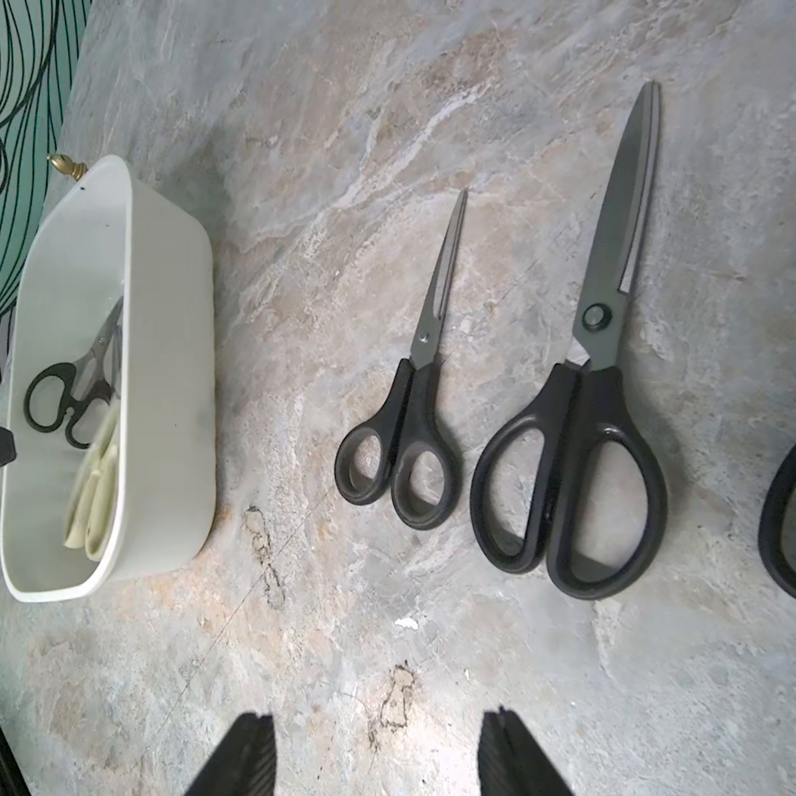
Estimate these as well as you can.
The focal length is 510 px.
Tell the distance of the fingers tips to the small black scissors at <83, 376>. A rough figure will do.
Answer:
37 centimeters
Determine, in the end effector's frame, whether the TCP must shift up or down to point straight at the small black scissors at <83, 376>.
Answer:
down
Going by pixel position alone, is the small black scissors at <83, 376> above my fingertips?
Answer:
yes
